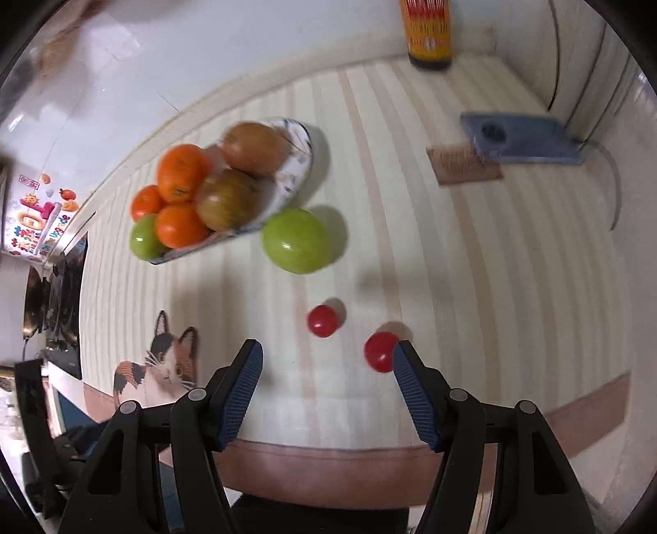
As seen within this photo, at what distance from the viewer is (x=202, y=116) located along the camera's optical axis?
1.101 feet

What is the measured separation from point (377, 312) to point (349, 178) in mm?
135

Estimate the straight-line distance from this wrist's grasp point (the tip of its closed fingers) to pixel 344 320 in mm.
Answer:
87

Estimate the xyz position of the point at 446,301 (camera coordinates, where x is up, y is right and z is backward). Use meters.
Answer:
(-0.018, 0.098, -0.192)

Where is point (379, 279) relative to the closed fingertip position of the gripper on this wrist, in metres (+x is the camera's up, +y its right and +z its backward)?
(0.037, 0.043, -0.084)

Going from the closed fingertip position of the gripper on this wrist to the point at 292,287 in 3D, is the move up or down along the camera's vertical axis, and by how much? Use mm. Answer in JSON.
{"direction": "up", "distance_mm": 29}

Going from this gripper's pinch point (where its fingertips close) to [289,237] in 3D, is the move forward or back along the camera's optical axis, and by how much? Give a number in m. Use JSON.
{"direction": "forward", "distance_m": 0.066}

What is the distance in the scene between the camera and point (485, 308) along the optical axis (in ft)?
0.59

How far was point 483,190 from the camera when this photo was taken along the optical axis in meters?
0.20

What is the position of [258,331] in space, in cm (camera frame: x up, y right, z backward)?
(-5.0, -6.6, -23.8)

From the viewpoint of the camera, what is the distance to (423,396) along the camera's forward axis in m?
0.07

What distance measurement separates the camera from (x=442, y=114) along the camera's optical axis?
0.739ft

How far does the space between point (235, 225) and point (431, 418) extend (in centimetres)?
22.8

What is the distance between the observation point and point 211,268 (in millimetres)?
272

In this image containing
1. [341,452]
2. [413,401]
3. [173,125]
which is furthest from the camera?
[173,125]

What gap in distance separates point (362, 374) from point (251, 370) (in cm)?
12.7

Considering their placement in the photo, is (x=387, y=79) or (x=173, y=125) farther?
(x=173, y=125)

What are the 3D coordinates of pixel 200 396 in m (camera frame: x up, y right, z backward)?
(-0.038, -0.042, -0.070)

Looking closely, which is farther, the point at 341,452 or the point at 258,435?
the point at 258,435

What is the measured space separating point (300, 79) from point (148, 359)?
47.5 cm

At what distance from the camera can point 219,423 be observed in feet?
0.20

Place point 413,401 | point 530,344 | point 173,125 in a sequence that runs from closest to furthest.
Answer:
point 413,401, point 530,344, point 173,125

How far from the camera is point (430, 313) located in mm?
195

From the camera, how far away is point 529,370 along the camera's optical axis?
0.512 feet

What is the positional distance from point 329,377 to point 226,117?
16.22 inches

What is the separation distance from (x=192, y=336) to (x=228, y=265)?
9.6 cm
